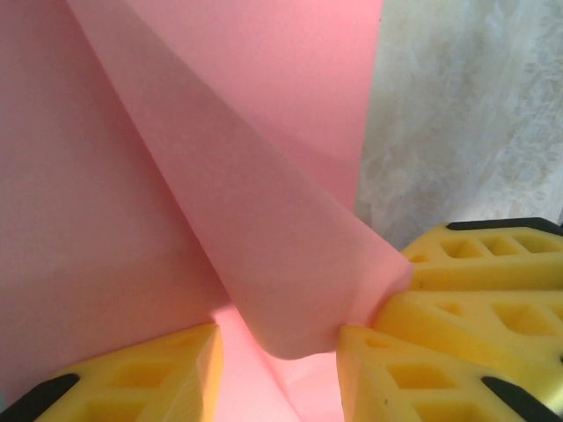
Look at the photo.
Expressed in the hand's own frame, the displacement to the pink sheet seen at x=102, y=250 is 34 mm left, 37 mm up and 14 mm back.
